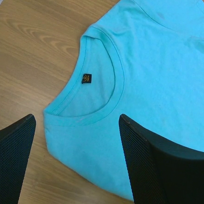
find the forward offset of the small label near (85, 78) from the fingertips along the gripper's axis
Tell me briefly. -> Roughly 0.147 m ahead of the tips.
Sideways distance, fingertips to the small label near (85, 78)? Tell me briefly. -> Close to 0.010 m to the right.
